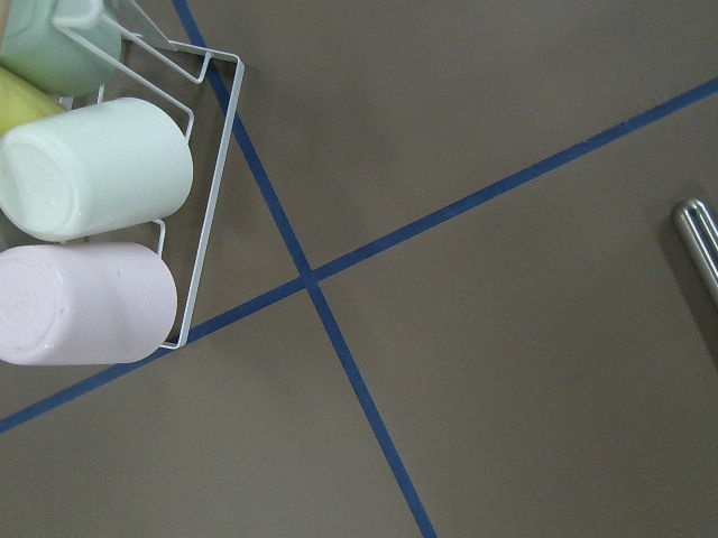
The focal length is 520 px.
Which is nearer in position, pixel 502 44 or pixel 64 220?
pixel 64 220

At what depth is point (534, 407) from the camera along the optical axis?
39.4 centimetres

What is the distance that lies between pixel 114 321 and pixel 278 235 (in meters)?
0.153

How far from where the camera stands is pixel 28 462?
16.17 inches

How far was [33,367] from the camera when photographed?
16.18 inches

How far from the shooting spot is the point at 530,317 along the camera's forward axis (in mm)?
394

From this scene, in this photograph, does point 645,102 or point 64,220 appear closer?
point 64,220

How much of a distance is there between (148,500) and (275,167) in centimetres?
27.8

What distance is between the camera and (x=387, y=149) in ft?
1.308

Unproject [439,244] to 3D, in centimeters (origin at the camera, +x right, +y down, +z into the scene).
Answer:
(6.1, -2.1, 39.7)

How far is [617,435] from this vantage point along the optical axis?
391 mm

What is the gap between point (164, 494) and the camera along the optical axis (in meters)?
0.406

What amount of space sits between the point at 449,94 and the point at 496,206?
92 millimetres

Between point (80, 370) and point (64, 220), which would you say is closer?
point (64, 220)

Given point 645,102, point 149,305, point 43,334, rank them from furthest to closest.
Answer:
1. point 645,102
2. point 149,305
3. point 43,334

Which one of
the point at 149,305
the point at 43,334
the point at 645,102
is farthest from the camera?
the point at 645,102

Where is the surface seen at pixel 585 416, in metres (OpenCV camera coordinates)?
(0.170, 0.109, 0.392)

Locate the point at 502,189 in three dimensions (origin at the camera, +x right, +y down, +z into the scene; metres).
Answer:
(0.108, -0.062, 0.395)

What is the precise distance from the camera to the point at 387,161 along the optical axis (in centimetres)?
39.9

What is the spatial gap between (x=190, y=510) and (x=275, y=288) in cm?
18.6

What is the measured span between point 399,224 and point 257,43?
17.8 cm

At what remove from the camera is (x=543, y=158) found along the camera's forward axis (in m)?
0.394

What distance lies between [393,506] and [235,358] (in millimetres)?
166
